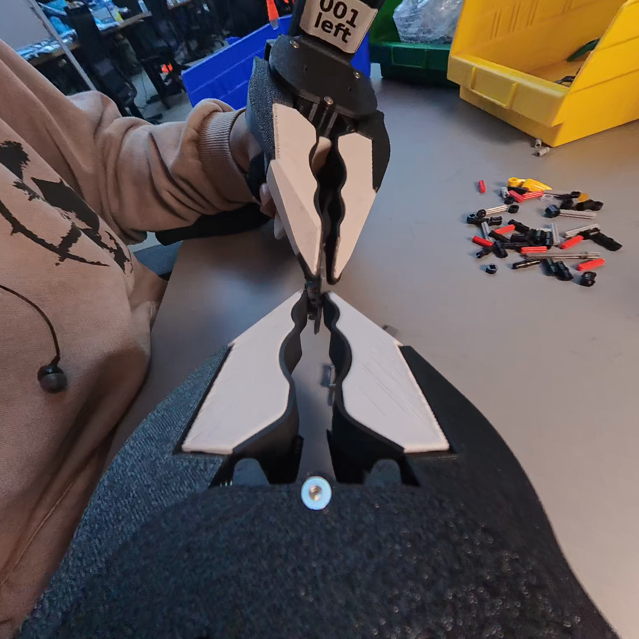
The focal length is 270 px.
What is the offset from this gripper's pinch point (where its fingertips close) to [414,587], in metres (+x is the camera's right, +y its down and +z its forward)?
(0.014, 0.055, -0.112)

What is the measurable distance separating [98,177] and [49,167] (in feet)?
0.218

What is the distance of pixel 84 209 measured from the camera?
0.250 meters

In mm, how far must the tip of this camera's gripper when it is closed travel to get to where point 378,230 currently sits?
147

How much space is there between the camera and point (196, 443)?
2.52 inches

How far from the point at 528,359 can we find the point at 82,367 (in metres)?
0.292

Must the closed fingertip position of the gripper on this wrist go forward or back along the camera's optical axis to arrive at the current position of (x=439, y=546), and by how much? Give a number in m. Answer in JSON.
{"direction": "back", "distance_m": 0.108}

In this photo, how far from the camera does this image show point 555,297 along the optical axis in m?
0.184

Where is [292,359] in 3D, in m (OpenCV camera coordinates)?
(-0.010, 0.016, 0.103)

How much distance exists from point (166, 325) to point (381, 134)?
24.1 centimetres

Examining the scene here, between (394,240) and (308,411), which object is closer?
(308,411)

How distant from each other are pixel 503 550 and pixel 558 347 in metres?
0.169

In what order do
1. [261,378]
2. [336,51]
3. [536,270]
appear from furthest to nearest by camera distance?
[536,270] > [336,51] > [261,378]

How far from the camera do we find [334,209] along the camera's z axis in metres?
0.154

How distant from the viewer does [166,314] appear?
26.6cm

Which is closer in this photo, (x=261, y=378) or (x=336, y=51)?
(x=261, y=378)

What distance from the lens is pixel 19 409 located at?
0.521ft

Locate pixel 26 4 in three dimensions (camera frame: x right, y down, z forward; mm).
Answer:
(-2047, -2200, 1875)

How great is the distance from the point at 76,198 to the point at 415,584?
0.349 metres

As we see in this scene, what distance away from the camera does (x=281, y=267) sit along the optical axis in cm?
26.8

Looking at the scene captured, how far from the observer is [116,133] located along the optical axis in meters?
0.288

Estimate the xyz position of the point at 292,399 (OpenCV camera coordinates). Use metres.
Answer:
(-0.008, 0.022, 0.075)

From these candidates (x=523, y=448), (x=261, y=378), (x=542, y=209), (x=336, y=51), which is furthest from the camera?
(x=542, y=209)

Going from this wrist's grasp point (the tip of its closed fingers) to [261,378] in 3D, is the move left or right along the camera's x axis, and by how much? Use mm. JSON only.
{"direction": "left", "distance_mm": 18}

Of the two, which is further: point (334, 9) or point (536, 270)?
point (536, 270)

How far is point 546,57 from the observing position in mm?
370

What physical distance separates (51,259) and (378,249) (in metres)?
0.257
